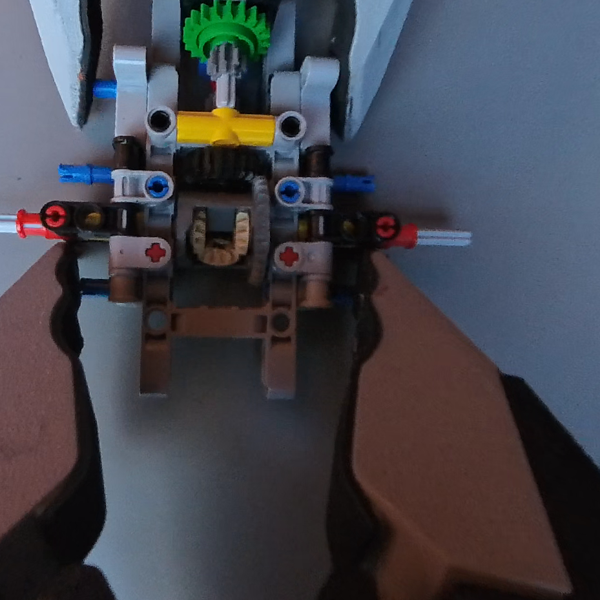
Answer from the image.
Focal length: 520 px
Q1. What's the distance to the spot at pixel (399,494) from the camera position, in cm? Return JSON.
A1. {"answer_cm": 7.3}

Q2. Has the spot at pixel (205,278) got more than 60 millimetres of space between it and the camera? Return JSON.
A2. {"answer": true}

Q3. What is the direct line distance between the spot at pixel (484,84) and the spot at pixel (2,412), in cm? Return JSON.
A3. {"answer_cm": 16.0}

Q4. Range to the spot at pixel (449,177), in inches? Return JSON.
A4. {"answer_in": 6.5}

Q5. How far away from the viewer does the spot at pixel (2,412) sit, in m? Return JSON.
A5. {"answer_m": 0.075}

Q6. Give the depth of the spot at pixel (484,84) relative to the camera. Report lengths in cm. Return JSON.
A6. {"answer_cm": 16.8}

